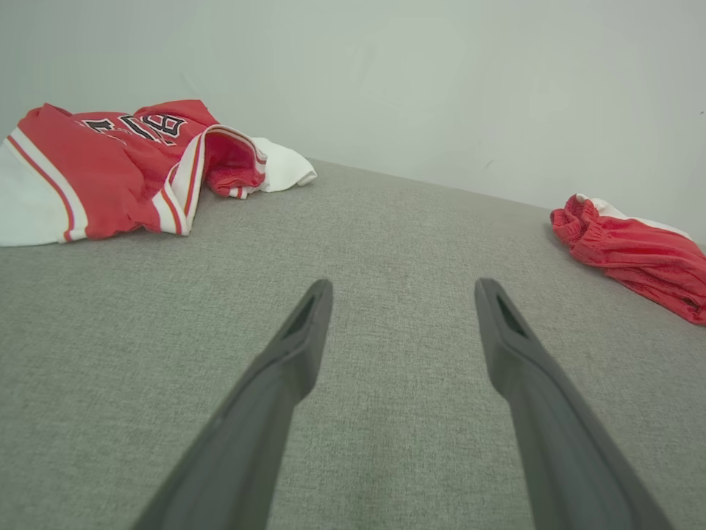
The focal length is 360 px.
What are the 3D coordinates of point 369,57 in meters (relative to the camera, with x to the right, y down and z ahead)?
(0.027, -0.355, 0.604)

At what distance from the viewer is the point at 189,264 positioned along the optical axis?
0.825 feet

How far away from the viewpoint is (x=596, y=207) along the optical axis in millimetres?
366

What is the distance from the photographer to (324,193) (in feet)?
1.21

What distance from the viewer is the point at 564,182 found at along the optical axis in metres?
0.69

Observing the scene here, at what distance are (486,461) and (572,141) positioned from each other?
26.85 inches

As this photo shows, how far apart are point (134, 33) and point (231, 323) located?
0.65m

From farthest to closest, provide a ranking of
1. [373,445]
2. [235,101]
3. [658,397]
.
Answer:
[235,101]
[658,397]
[373,445]

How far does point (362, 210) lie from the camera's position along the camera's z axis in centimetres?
34.5

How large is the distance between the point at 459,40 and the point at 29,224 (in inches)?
24.27

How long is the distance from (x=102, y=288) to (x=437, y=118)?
1.940ft

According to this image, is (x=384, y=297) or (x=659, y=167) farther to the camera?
(x=659, y=167)

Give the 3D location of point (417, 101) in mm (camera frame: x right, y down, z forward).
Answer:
(115, -296, 636)

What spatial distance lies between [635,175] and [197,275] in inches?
32.46

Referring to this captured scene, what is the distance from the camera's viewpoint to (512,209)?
1.369 ft

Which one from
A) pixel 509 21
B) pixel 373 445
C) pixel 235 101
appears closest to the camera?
pixel 373 445

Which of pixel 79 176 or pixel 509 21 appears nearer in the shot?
pixel 79 176

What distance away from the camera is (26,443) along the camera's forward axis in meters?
0.16

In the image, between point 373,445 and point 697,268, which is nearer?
point 373,445

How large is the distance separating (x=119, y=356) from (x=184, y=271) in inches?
2.60

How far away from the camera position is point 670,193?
0.68 m

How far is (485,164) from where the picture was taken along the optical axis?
0.69 metres

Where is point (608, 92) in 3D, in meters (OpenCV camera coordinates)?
(0.466, -0.317, 0.592)
